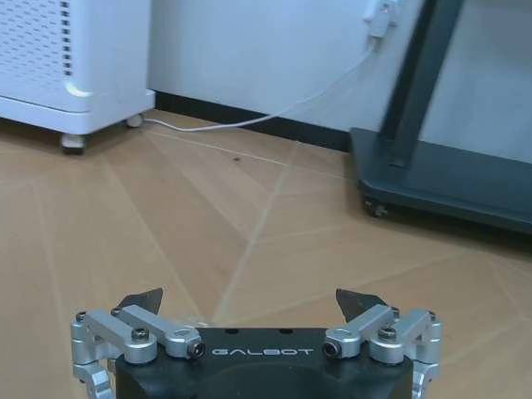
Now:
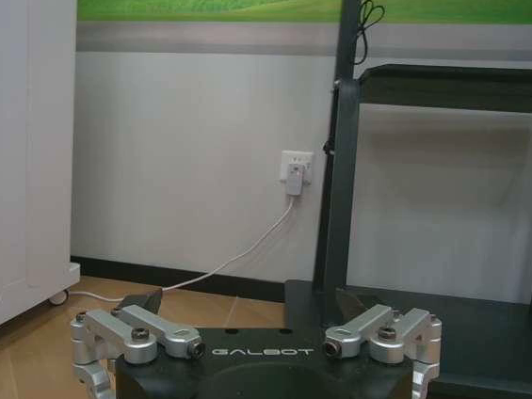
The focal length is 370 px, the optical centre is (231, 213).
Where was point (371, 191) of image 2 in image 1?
[464, 40]
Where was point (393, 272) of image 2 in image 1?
[461, 131]
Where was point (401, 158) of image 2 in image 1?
[513, 0]
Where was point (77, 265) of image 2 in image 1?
[152, 92]
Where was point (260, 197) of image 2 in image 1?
[339, 37]
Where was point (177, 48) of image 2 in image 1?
out of view
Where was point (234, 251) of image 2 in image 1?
[302, 95]
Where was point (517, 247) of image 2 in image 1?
out of view
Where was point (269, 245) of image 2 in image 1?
[339, 91]
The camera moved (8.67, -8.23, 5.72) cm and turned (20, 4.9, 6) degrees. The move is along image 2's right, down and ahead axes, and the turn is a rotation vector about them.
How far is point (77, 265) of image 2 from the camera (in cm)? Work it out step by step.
Same point in image 1: (152, 92)
Lens distortion: small
Without the rotation = (152, 92) rotated by (-20, -4.9, -6) degrees = (117, 234)
Parallax in x = 117 - 77 = 40 px
Pixels from centre = 117 - 231 = -114 px
Depth = (focal length * move right - pixels from centre * move ahead) / parallax = (370 * 8.67 - (-114) * 5.72) / 40 = (3207.9 - (-652.08)) / 40 = 3859.98 / 40 = 96.5 cm
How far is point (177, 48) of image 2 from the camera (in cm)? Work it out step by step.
Same point in image 1: out of view, so can't triangulate
Depth by eye ≈ 104.4 cm
